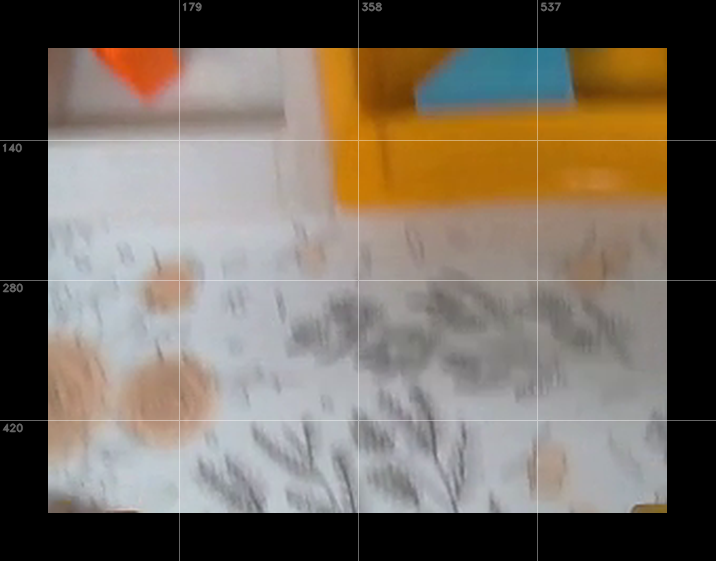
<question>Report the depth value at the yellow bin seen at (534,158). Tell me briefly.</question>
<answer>The distance between the lens and the yellow bin seen at (534,158) is 9.2 in.</answer>
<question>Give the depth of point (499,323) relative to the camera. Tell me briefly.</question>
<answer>Looking through the camera, point (499,323) is about 10.2 in away.</answer>
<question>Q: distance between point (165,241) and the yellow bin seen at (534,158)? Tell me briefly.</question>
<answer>The distance separating point (165,241) and the yellow bin seen at (534,158) is roughly 5.1 in.</answer>
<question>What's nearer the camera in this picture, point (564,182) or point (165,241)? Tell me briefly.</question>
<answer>Weighing point (564,182) against point (165,241) for camera distance, the nearer is point (564,182).</answer>
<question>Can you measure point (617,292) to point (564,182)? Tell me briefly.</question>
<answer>distance from point (617,292) to point (564,182) is roughly 1.7 in</answer>
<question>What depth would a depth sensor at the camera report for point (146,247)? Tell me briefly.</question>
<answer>The distance from the camera to point (146,247) is 11.3 in.</answer>
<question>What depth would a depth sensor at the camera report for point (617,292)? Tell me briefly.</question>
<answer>Point (617,292) lies at roughly 10.1 in from the camera.</answer>
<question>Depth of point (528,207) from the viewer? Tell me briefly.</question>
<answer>Seen from the camera, point (528,207) lies at a depth of 10.6 in.</answer>
